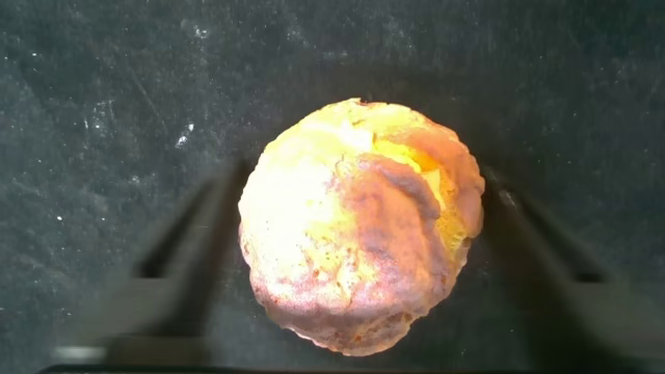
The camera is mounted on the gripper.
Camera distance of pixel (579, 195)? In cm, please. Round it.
13

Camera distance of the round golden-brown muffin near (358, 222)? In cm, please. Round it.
7

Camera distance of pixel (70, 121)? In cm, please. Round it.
12

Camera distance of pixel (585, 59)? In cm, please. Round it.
11

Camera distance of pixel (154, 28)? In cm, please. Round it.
11

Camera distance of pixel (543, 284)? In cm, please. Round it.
9

